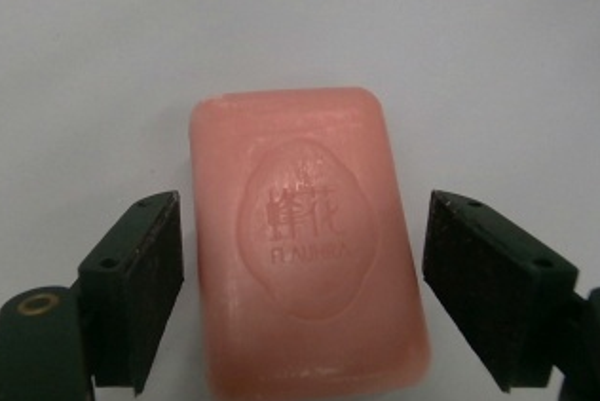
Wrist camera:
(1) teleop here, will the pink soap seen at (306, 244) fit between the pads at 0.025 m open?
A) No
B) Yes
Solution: A
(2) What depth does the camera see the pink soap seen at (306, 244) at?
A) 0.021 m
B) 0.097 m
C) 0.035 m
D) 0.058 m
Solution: B
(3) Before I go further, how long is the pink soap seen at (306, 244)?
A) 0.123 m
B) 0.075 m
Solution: B
